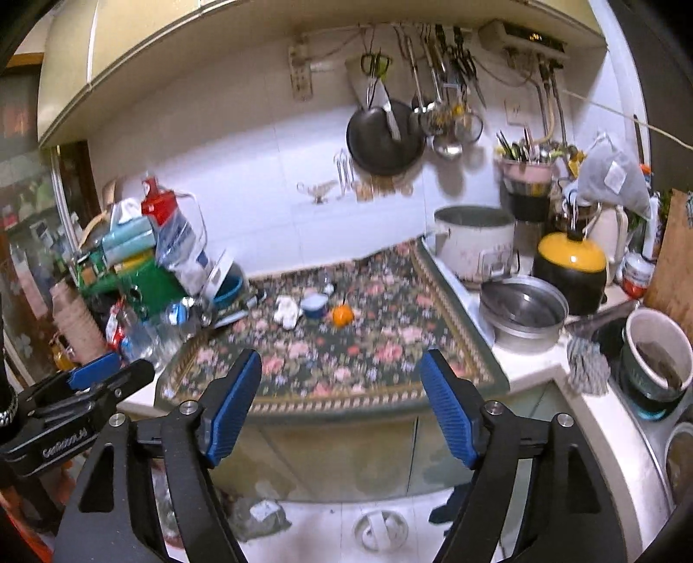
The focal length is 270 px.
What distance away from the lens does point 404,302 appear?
2.140 feet

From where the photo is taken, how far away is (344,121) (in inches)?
25.57

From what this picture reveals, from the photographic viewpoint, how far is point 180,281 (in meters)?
0.667

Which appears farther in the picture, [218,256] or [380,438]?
[218,256]

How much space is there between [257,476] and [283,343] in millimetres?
463

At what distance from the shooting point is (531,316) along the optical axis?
45.6 cm

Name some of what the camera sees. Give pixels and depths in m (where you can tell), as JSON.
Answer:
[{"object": "small blue cup", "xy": [315, 305], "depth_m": 0.642}, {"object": "crumpled white tissue", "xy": [288, 311], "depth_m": 0.654}, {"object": "floral mat", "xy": [368, 347], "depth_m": 0.534}, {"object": "small bin", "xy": [380, 531]}, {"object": "bowl", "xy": [658, 351]}]

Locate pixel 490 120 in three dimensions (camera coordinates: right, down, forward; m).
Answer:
(0.478, -0.521, 0.614)

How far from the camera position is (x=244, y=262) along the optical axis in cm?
85.9

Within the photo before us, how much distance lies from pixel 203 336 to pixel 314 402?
0.381 m

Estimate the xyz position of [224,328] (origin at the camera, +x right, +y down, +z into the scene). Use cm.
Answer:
(-31.6, 11.9, 67.6)

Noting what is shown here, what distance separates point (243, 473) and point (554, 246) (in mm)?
1073

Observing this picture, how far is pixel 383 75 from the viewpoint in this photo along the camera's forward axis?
1.693ft

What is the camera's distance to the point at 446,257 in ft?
2.120

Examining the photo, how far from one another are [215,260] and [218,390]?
86.0 cm

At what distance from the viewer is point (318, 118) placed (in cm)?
64.7

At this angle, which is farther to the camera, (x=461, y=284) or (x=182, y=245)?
(x=182, y=245)
